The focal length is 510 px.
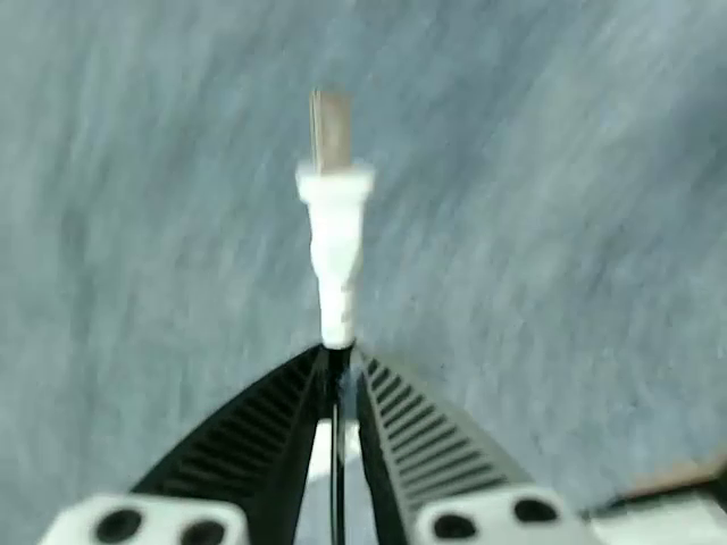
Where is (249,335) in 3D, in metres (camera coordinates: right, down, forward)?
(-0.043, 0.024, 0.192)

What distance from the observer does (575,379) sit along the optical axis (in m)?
0.200

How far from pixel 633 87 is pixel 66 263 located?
7.47 inches

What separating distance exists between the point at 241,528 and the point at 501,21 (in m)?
0.138

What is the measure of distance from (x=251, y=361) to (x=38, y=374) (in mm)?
83

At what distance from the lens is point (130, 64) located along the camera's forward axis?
0.147 metres

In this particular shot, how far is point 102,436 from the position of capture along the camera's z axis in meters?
0.215

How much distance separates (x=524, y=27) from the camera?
0.471 feet

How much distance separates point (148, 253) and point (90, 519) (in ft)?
0.390

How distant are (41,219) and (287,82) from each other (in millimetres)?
94

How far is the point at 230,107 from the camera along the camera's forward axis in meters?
0.153

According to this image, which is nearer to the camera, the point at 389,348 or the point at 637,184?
the point at 637,184

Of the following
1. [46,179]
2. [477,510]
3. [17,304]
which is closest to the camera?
[477,510]

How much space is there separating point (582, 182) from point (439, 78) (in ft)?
0.186

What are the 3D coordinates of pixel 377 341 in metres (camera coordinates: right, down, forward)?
(0.005, 0.026, 0.193)

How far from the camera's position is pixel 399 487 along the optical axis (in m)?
0.082

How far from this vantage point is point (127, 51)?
145mm

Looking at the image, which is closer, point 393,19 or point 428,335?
point 393,19

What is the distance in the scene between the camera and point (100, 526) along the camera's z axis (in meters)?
0.069

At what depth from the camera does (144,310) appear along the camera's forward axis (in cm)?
18.6

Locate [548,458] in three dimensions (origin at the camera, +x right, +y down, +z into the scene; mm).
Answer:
(78, 79, 219)

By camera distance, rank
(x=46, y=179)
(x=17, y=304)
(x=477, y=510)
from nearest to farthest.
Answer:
(x=477, y=510), (x=46, y=179), (x=17, y=304)
